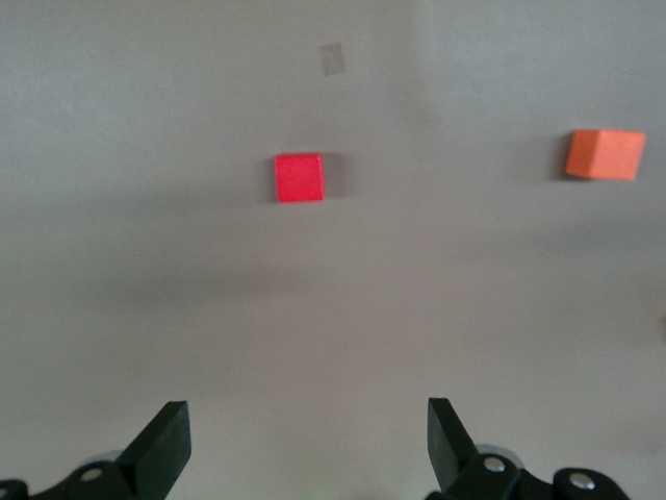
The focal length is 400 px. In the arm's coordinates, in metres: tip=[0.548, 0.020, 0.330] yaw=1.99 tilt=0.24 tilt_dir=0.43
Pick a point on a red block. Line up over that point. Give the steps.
Red block: pixel (299, 171)
Where the gripper would land: (326, 217)
Offset right in the picture ~ -0.026 m
Offset up in the picture ~ 0.060 m
Picture right, in the arm's axes = (cos(yaw), sin(yaw)) = (cos(1.99), sin(1.99)) = (-0.407, 0.913)
Picture up, in the arm's axes = (-sin(yaw), cos(yaw)) = (-0.913, -0.407)
Move = offset right * picture right + offset up * picture up = -0.026 * (-0.407, 0.913) + 0.060 * (-0.913, -0.407) = (-0.044, -0.048) m
Target = tip + move = (0.548, 0.020) + (-0.044, -0.048) = (0.504, -0.028) m
Distance to move = sqrt((-0.044)**2 + (-0.048)**2) = 0.065 m
Lined up already (within 0.02 m)? 0.065 >= 0.02, so no
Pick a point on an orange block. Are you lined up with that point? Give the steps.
Orange block: pixel (599, 153)
Where the gripper would land: (326, 217)
Offset right in the picture ~ 0.290 m
Offset up in the picture ~ 0.072 m
Picture right, in the arm's axes = (cos(yaw), sin(yaw)) = (cos(1.99), sin(1.99)) = (-0.407, 0.913)
Picture up, in the arm's axes = (-sin(yaw), cos(yaw)) = (-0.913, -0.407)
Move = offset right * picture right + offset up * picture up = 0.290 * (-0.407, 0.913) + 0.072 * (-0.913, -0.407) = (-0.184, 0.235) m
Target = tip + move = (0.548, 0.020) + (-0.184, 0.235) = (0.364, 0.255) m
Distance to move = sqrt((-0.184)**2 + 0.235**2) = 0.298 m
Lined up (within 0.02 m)? 0.298 >= 0.02, so no
